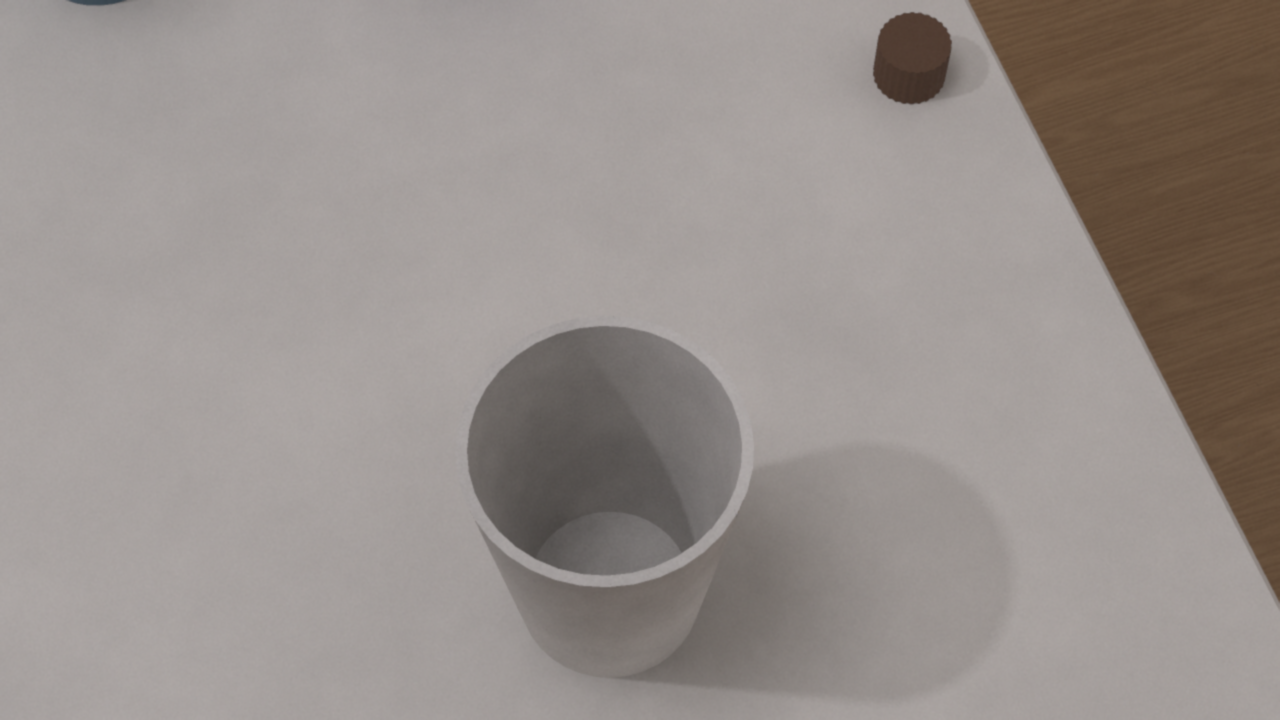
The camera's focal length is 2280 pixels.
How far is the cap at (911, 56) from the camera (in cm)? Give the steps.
Physical size ≈ 2.9 cm
Endpoints: (904, 103), (919, 13)
Size in pixels = √((919 − 904)² + (103 − 13)²) = 91 px
Depth = focal length × physical size ÷ size in pixels = 2280 × 2.9 ÷ 91 = 72.7 cm
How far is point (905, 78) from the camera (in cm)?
72.7
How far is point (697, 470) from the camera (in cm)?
62.4
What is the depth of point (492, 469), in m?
0.604
